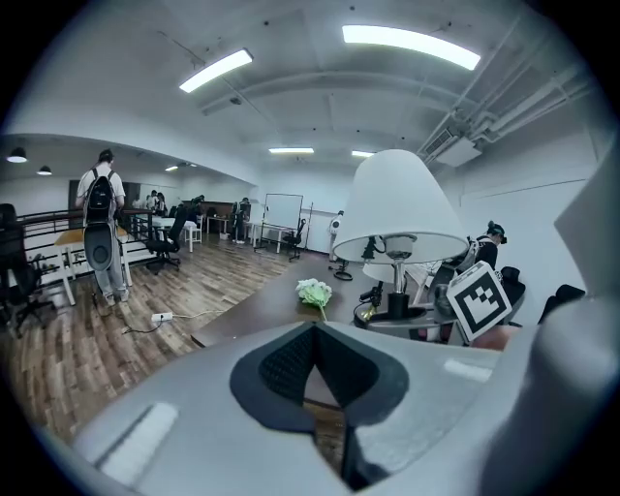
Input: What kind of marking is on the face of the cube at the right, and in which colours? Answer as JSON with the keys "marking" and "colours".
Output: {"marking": "square blocky code pattern", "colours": ["black", "white"]}
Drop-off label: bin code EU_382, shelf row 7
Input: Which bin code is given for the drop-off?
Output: Bin code EU_382
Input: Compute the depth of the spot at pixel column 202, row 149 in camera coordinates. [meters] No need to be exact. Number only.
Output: 2.6
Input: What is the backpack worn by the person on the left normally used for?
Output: It is used for carrying belongings on a person's back.
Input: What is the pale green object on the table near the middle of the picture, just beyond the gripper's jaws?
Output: It looks like a pale green flower with a stem.
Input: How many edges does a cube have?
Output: A cube has twelve edges.
